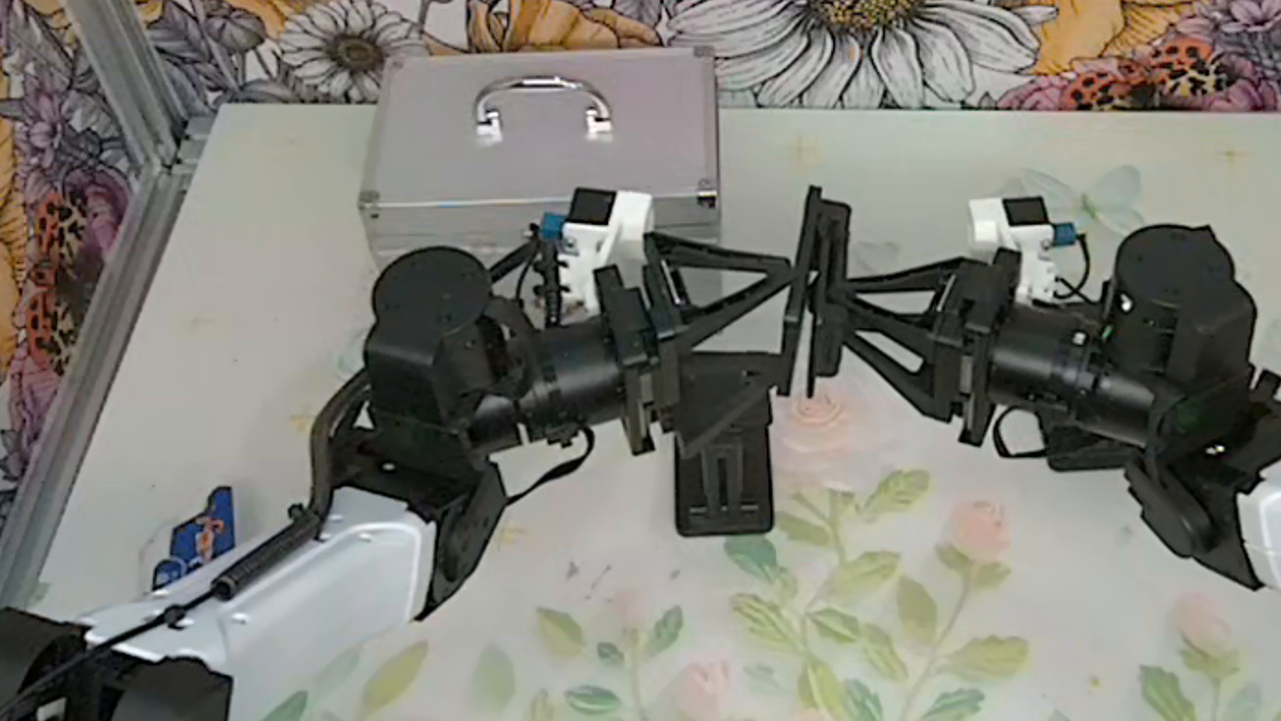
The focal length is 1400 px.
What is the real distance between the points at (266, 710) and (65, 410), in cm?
67.8
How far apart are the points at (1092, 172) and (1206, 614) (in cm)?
41.1
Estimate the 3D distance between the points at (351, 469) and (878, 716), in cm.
40.0
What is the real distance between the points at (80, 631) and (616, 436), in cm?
56.0
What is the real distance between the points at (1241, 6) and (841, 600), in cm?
61.6
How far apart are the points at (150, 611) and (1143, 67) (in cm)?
96.5
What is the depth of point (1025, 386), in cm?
74.5
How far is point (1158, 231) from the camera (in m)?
0.70
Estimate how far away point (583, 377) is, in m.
0.73
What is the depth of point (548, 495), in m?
0.77
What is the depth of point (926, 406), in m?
0.77
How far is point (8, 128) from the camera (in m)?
1.05
